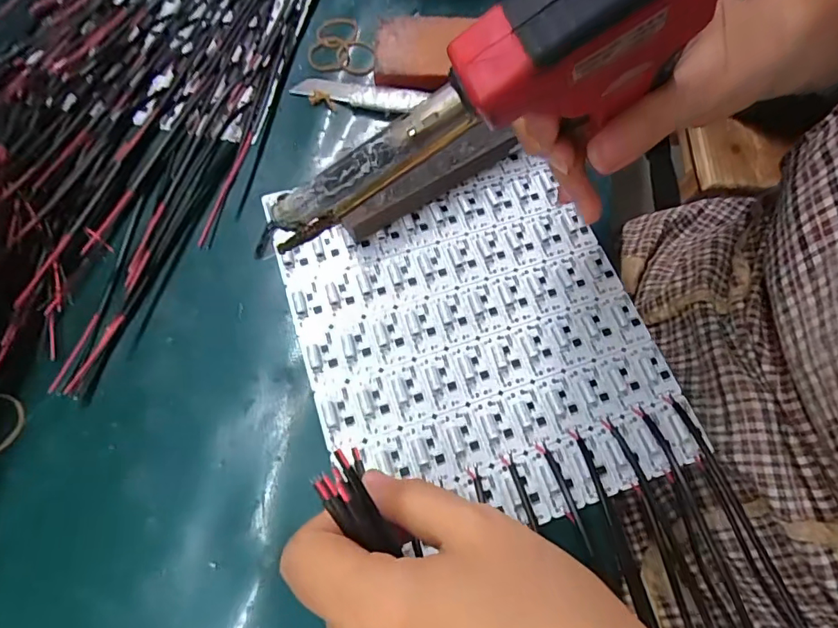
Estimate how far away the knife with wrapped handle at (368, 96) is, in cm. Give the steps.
Edges: (289, 89), (419, 104)
Real span ≈ 9.6 cm
Span in pixels = √((419 − 289)² + (104 − 89)²) = 131 px
Focal length ≈ 500 px
Depth = focal length × real span ÷ span in pixels = 500 × 9.6 ÷ 131 = 36.6 cm
